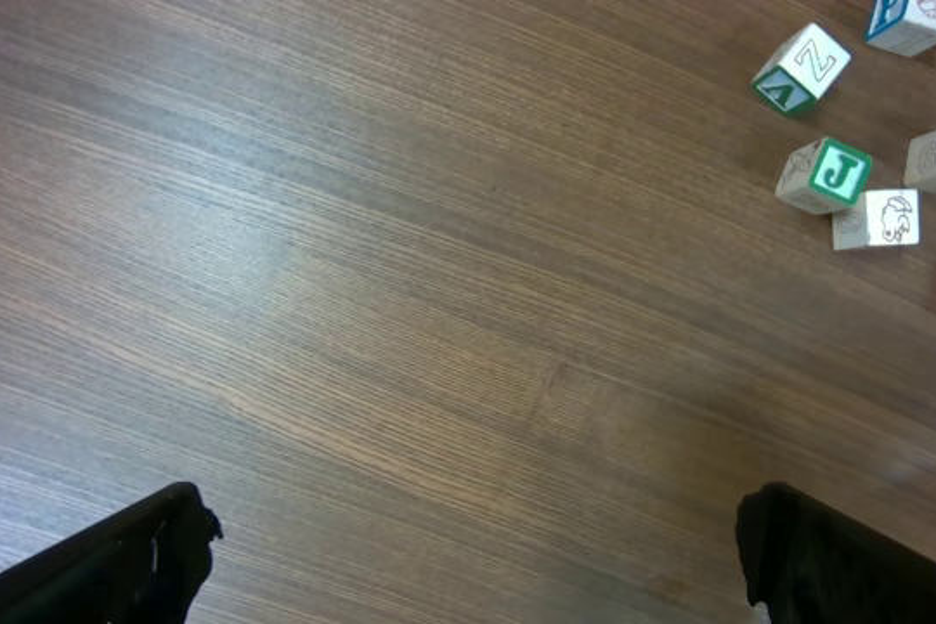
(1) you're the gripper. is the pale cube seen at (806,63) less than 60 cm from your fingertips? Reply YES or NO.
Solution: YES
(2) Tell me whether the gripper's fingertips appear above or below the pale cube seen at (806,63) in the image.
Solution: below
